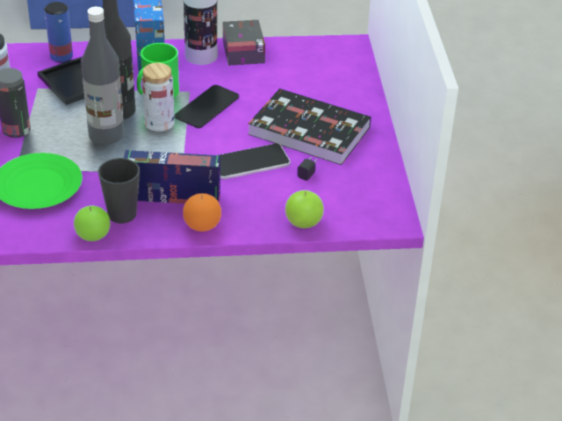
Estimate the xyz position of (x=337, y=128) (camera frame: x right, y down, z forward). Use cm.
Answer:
(12.0, -17.4, 247.9)

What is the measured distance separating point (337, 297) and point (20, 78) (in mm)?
1030

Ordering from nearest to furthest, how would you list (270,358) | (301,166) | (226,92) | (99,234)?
(99,234) < (301,166) < (226,92) < (270,358)

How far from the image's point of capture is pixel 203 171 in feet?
7.44

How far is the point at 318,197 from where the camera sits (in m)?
2.26

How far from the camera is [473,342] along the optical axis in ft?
9.46

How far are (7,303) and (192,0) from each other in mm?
925

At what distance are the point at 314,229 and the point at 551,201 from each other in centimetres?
124.7

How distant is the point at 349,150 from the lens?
245.4cm

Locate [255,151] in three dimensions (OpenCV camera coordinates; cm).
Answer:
(-5.2, -12.4, 244.6)

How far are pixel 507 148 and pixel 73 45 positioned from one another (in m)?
1.39

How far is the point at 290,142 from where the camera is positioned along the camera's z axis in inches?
96.93

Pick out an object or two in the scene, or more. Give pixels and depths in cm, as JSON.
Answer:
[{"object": "book", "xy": [309, 125], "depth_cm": 248.4}, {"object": "can", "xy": [59, 32], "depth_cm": 263.3}]

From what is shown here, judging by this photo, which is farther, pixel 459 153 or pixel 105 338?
pixel 459 153

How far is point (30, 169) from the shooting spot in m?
2.38

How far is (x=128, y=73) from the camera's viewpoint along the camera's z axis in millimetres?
2467

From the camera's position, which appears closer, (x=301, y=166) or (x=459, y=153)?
(x=301, y=166)

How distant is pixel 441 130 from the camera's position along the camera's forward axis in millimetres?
2086
